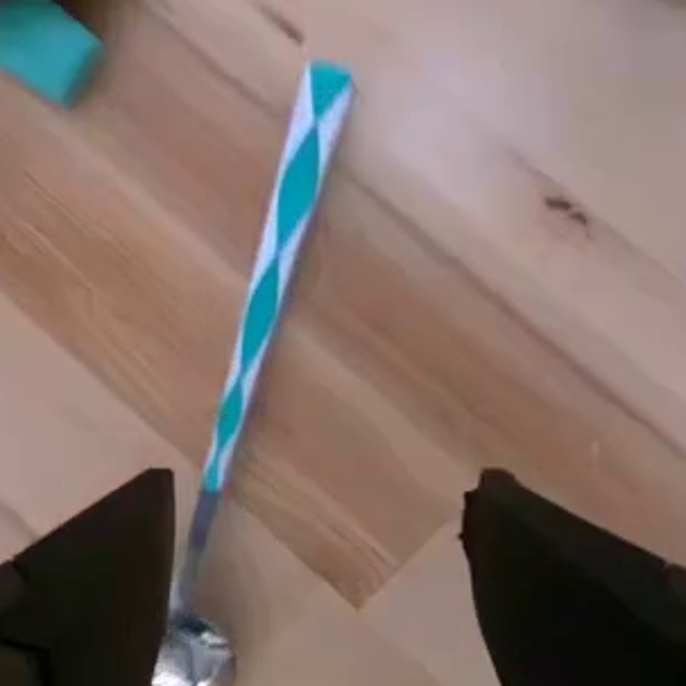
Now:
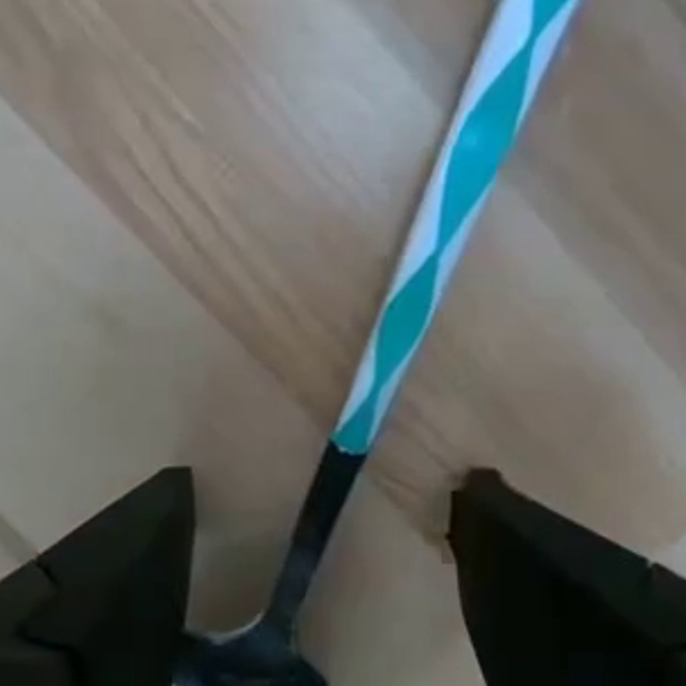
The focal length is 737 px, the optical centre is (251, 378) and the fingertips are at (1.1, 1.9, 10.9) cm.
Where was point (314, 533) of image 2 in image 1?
[197, 539]
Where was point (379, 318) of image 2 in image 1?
[219, 410]
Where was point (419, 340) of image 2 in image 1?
[241, 420]
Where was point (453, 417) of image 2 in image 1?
[286, 467]
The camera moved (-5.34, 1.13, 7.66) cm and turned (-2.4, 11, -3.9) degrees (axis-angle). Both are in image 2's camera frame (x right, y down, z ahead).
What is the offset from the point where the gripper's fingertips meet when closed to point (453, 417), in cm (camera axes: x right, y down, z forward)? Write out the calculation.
Same point in image 1: (286, 467)
Lens distortion: small
Without the rotation = (286, 467) rotated by (2.4, -11, 3.9) degrees = (139, 434)
Shift in x = 139 − 453 = -314 px
Pixels from centre = 139 − 251 = -112 px
Depth = (focal length × move right − pixels from centre × move ahead) / shift = (737 × (-5.34) − (-112) × 7.66) / (-314) = (-3935.58 − (-857.92)) / (-314) = -3077.66 / (-314) = 9.8 cm
Right of the camera = (x − centre x) × depth / focal length = (453 − 251) × 9.8 / 737 = 2.7 cm
Down from the camera = (y − centre y) × depth / focal length = (417 − 378) × 9.8 / 737 = 0.5 cm
From the fingertips = (right, down, depth) − fingertips = (2.7, 0.5, 9.8) − (1.1, 1.9, 10.9) = (1.6, -1.4, -1.1) cm
Between the fingers? maybe
